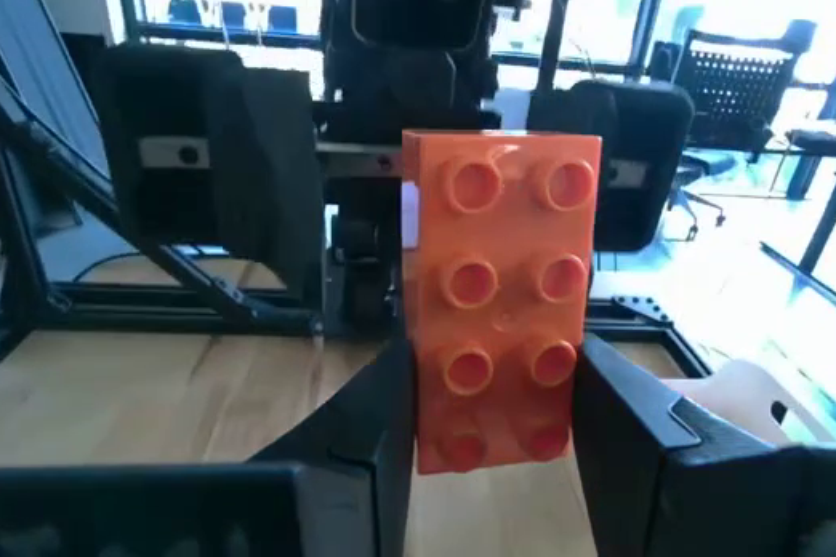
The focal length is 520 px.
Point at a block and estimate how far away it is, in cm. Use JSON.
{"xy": [497, 253], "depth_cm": 9.0}
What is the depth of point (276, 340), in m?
0.58
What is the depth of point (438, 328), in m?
0.09
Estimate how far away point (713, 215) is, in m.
3.79
